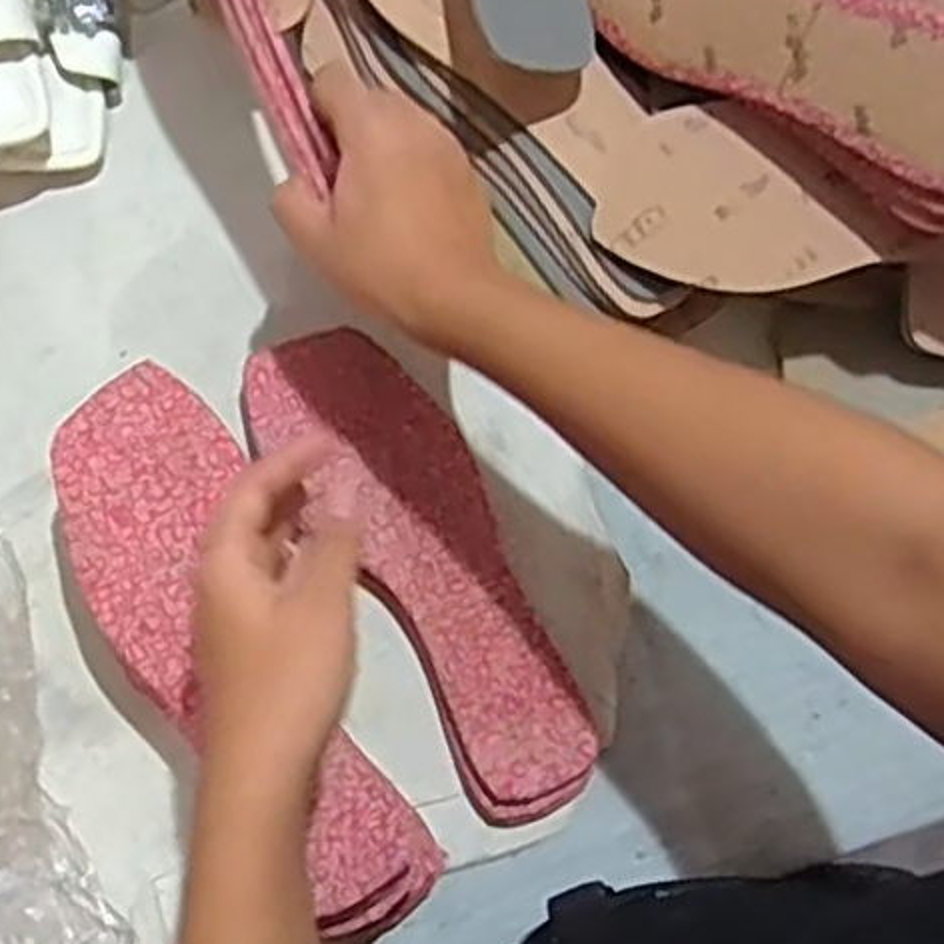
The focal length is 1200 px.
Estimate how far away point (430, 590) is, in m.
0.563
